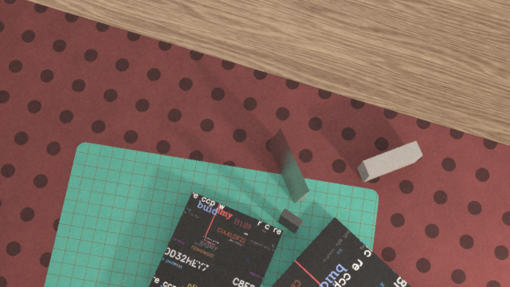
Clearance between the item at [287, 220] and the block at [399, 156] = 11 cm
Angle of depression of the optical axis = 77°
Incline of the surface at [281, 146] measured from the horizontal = 76°
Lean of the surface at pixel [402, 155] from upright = 90°
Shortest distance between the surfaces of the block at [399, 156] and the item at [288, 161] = 9 cm
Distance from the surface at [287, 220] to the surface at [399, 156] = 18 cm
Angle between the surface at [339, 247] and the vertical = 90°
